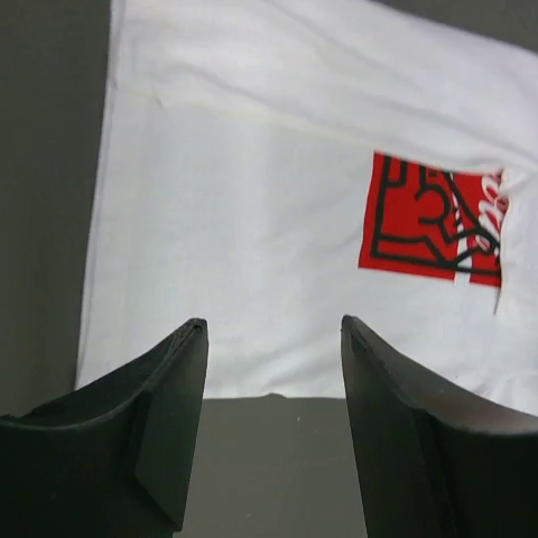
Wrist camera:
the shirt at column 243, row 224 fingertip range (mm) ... 216
